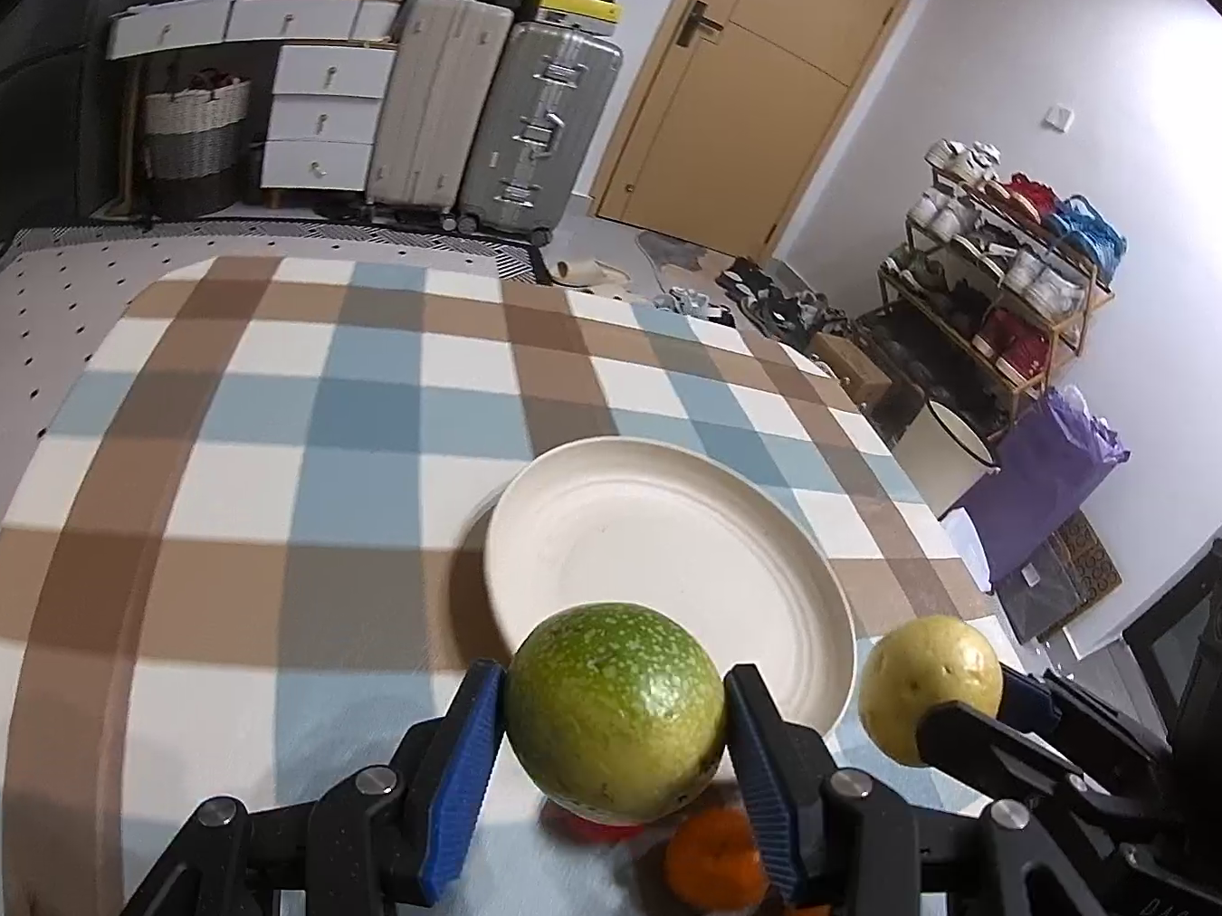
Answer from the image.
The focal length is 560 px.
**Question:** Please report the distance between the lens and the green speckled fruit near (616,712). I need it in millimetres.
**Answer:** 101 mm.

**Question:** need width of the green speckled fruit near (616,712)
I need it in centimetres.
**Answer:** 4.7 cm.

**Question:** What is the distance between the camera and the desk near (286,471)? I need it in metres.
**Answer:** 0.249 m.

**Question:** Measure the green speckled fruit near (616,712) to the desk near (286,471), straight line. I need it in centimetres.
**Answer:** 23.2 cm.

